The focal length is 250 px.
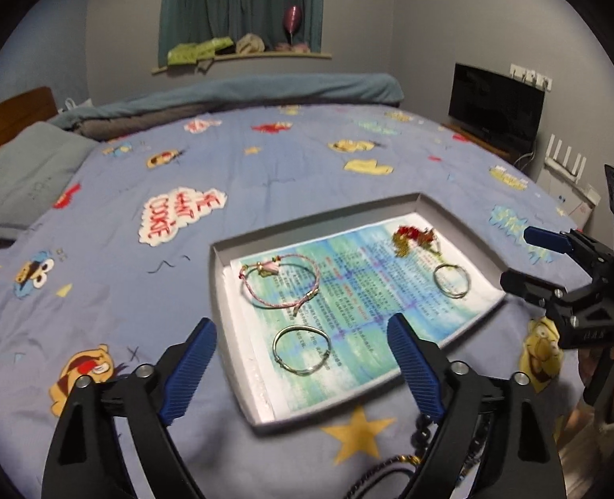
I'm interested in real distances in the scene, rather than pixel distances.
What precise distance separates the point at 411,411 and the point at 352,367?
64 millimetres

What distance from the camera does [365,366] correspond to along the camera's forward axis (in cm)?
17.8

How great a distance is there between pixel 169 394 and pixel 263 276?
0.196 m

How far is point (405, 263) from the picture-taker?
0.266 meters

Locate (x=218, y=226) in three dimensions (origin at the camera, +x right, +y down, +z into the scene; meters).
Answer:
(-0.122, -0.033, 0.321)

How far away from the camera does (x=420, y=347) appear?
82 millimetres

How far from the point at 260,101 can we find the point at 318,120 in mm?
389

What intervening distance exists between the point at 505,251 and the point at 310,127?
0.630m

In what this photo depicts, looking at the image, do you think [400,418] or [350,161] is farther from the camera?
[350,161]

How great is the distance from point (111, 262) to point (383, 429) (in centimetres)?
36.9

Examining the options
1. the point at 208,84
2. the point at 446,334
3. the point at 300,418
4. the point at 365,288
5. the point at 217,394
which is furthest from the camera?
the point at 208,84

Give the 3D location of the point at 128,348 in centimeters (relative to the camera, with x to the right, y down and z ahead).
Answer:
(-17.6, 9.7, 18.0)

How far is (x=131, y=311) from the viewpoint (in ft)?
0.692

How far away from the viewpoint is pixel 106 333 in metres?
0.187

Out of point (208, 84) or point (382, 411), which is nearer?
point (382, 411)

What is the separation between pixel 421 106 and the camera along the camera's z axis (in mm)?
1749

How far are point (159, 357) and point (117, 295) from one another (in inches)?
4.35

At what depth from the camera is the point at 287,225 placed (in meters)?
0.274

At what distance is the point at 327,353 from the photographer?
189 millimetres

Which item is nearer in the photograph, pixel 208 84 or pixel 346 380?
pixel 346 380

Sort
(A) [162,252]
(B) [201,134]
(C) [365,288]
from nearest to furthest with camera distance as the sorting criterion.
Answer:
(C) [365,288] < (A) [162,252] < (B) [201,134]

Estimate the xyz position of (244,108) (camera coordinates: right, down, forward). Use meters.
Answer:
(-0.277, -0.634, 0.946)

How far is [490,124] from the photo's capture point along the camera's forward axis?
1.075 m
